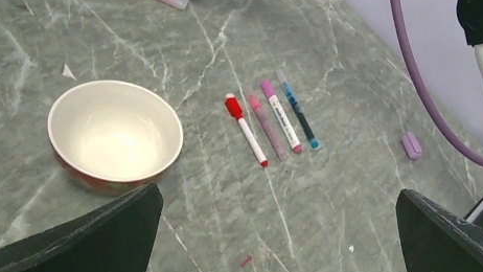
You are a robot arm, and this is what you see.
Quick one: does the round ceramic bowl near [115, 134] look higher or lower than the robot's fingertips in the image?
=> The round ceramic bowl near [115, 134] is higher in the image.
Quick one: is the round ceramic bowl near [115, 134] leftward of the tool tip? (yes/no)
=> Yes.
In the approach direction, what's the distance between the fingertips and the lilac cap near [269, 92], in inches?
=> That'd be 13.7 inches.
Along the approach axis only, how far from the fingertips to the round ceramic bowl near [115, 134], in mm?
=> Still 194 millimeters.
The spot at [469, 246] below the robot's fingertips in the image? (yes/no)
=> Yes.
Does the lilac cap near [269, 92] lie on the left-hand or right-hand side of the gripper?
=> Left, as far as I can tell.
